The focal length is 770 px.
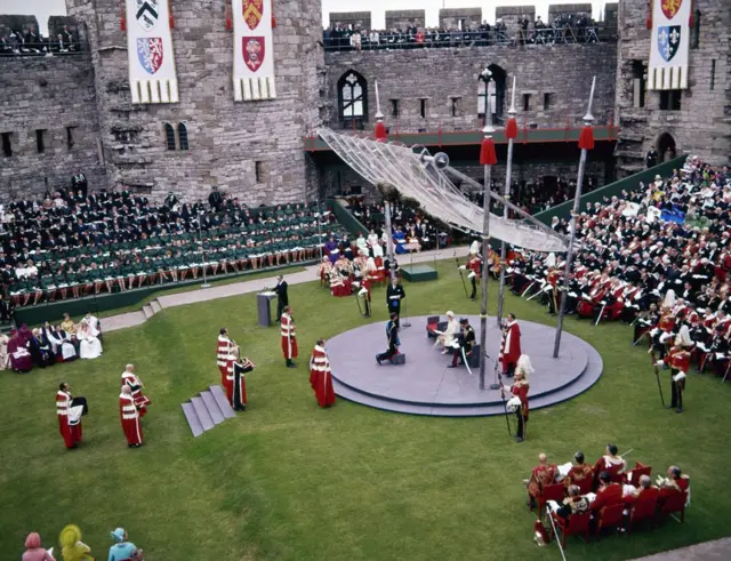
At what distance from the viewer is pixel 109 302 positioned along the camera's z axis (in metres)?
29.2

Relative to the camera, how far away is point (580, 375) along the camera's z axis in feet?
64.2

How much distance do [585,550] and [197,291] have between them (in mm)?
20414

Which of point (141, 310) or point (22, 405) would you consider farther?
point (141, 310)

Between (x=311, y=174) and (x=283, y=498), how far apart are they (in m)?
26.3

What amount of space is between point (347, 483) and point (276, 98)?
25313 millimetres

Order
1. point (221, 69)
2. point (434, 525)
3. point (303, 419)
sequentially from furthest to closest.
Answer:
point (221, 69) > point (303, 419) > point (434, 525)

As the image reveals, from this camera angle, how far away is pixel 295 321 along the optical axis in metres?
25.9

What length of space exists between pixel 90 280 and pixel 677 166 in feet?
83.0

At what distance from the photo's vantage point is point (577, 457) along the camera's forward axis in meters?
13.3

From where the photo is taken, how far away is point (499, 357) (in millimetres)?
19812

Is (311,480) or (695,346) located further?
(695,346)

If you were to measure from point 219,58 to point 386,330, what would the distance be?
63.0 ft

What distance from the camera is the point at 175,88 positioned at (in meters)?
34.9

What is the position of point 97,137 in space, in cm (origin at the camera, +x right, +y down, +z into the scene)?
(-1301, -694, 3741)

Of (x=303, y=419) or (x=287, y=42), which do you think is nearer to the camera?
(x=303, y=419)

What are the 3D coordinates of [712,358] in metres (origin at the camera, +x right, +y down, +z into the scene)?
(8.62, 1.93, 19.14)

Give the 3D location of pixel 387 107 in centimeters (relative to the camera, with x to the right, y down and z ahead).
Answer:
(123, -949, 4234)

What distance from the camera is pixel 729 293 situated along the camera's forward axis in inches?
820

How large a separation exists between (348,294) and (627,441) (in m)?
14.0

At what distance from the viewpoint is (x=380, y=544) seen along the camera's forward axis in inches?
527

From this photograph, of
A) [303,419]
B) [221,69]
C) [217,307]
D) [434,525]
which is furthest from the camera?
[221,69]

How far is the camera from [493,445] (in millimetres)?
16516
